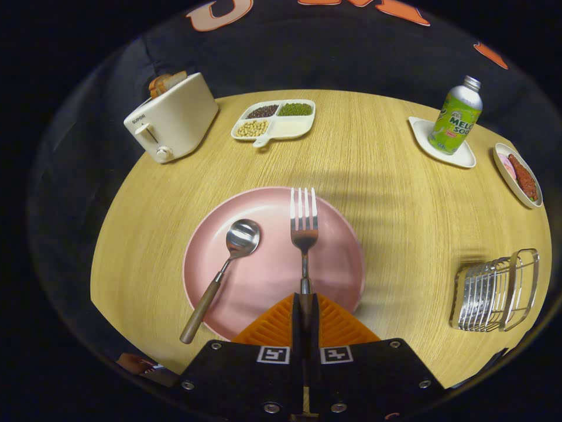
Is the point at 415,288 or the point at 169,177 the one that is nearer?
the point at 415,288

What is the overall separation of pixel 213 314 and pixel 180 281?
0.094 metres

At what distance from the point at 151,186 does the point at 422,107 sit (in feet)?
2.302

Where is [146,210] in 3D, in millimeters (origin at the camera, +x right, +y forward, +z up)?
(-283, 329, 4)

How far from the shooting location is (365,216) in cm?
22.6

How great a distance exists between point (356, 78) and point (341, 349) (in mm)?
649

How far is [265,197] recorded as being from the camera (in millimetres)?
243

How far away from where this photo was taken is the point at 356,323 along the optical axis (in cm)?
8.7

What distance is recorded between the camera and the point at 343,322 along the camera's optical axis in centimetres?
9.1

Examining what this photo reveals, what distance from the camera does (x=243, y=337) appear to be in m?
0.079

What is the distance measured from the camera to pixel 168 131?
0.290 meters

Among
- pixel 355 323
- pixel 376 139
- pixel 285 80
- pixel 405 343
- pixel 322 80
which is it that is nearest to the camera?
pixel 405 343

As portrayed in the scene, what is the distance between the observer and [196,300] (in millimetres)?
183

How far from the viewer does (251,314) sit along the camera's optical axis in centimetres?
18.7

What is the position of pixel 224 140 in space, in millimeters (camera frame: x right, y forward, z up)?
(-122, 365, 168)

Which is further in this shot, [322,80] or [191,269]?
[322,80]

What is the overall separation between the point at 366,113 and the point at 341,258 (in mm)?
345

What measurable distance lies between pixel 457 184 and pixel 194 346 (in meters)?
0.498

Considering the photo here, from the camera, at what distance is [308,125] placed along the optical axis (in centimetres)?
31.6

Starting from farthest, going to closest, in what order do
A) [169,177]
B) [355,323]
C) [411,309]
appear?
[169,177]
[411,309]
[355,323]

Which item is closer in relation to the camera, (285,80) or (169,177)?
(169,177)

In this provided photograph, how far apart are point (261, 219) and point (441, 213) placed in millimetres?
250

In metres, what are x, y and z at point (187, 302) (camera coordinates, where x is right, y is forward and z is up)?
(-0.138, 0.220, -0.145)
